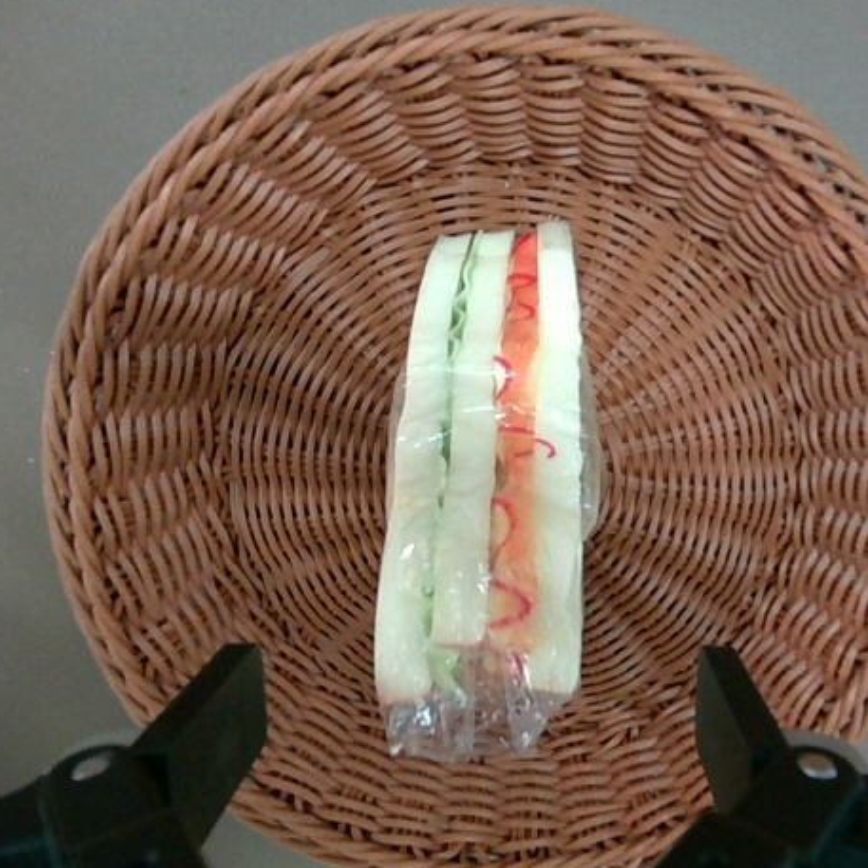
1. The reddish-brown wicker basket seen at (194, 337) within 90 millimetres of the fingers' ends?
Nope.
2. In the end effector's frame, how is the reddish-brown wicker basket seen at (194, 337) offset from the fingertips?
107 millimetres left / 66 millimetres up / 104 millimetres forward.
